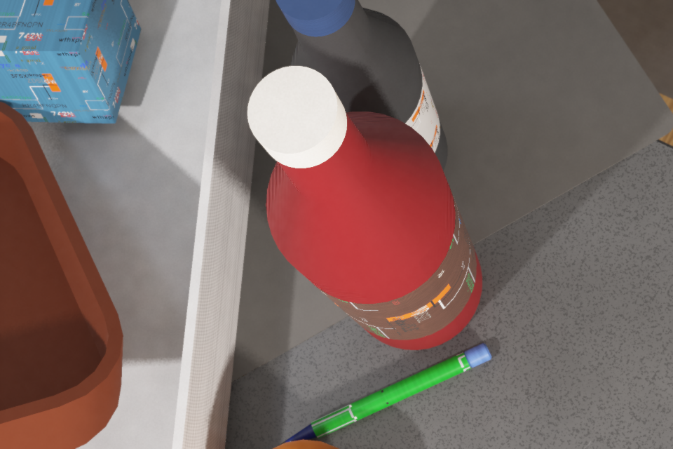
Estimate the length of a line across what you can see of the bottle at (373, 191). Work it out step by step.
Physical size: about 7.5 cm
Edge pixels: (301, 273), (422, 137)
Size in pixels = sqrt((422 - 301)^2 + (273 - 137)^2) = 182 px
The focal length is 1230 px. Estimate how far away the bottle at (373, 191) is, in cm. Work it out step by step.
Depth = focal length * physical size / size in pixels = 1230 * 7.5 / 182 = 50.7 cm
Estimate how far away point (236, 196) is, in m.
0.69
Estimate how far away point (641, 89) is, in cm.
68.6
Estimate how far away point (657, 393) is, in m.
0.65
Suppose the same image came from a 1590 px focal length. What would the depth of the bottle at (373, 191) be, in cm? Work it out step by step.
Depth = focal length * physical size / size in pixels = 1590 * 7.5 / 182 = 65.5 cm
